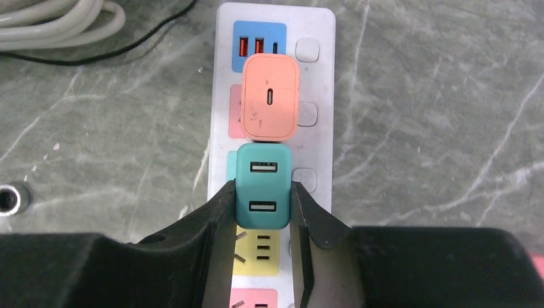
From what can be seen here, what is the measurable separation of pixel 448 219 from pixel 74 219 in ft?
0.898

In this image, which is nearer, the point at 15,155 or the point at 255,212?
the point at 255,212

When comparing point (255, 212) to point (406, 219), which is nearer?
point (255, 212)

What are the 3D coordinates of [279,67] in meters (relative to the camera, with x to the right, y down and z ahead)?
(0.001, -0.042, 0.137)

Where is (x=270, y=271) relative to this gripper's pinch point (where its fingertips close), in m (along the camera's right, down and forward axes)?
(0.002, 0.054, 0.022)

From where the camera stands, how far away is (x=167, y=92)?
0.203 m

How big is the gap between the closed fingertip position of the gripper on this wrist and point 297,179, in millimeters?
37

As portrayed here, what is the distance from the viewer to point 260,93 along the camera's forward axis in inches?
5.34

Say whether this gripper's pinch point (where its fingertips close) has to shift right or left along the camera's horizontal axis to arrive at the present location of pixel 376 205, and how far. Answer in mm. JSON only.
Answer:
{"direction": "right", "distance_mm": 80}

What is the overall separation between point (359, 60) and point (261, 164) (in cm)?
13.3

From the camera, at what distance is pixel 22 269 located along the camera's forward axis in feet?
0.103

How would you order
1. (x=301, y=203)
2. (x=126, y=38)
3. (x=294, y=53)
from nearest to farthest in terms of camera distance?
(x=301, y=203) → (x=294, y=53) → (x=126, y=38)

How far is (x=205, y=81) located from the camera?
0.673 feet

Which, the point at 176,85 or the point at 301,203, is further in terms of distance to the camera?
the point at 176,85

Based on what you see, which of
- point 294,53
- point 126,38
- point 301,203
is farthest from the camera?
point 126,38

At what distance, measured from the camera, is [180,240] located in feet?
0.237

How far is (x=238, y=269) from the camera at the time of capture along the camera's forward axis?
168 millimetres

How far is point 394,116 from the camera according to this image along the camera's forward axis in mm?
213

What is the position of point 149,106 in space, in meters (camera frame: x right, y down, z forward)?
(-0.093, -0.034, 0.202)

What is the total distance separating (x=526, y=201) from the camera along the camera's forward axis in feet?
0.707

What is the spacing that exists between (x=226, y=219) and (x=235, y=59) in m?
0.111

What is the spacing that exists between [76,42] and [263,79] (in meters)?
0.144

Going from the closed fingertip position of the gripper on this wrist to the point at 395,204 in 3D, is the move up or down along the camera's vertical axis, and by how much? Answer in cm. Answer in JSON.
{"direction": "down", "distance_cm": 2.0}

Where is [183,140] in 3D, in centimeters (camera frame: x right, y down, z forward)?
(-6.8, -0.9, 20.2)

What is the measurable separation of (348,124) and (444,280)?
0.186 meters

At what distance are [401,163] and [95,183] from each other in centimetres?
22.5

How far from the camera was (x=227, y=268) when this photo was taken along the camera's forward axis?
0.109 meters
